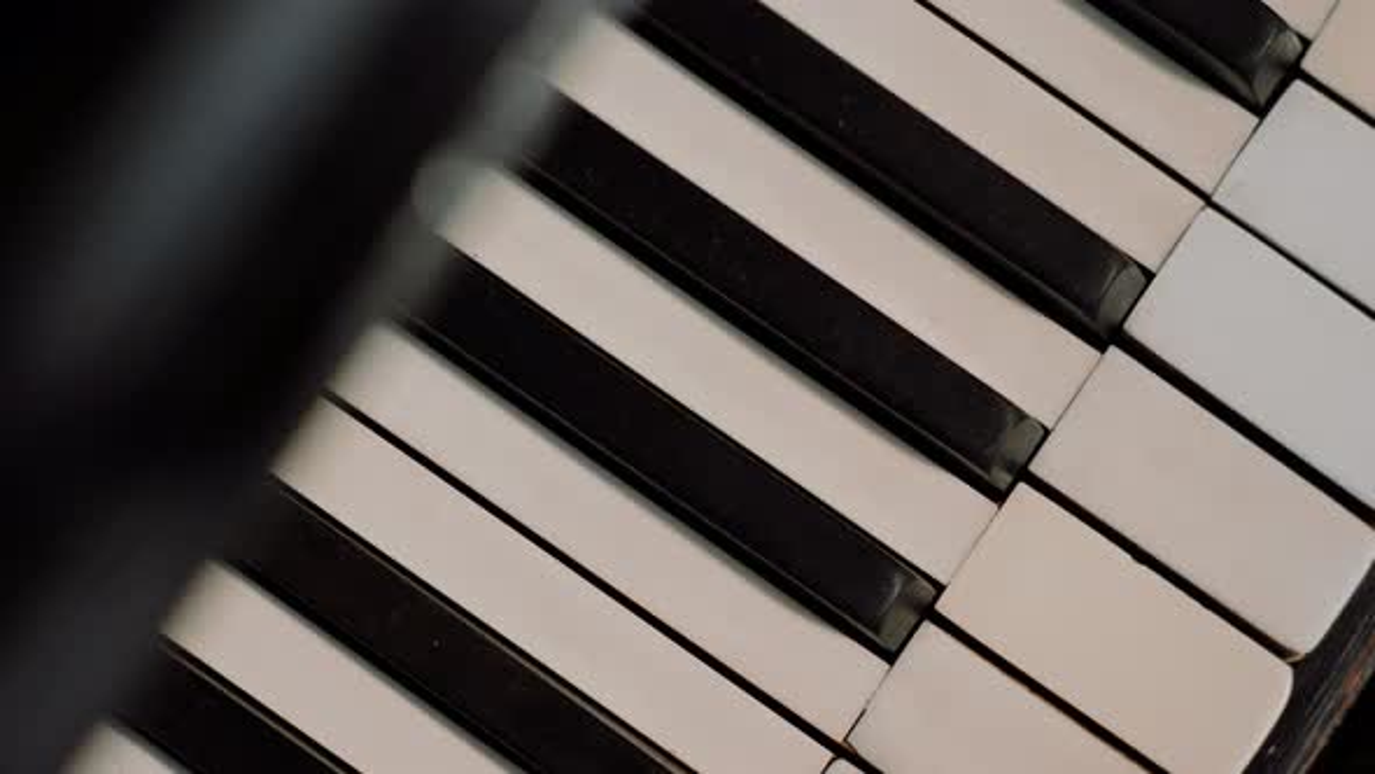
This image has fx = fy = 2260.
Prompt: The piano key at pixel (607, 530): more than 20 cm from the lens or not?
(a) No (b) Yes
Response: b

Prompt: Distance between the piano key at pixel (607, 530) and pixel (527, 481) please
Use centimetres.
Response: 1.4 cm.

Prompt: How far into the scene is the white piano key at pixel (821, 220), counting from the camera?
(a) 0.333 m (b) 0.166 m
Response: a

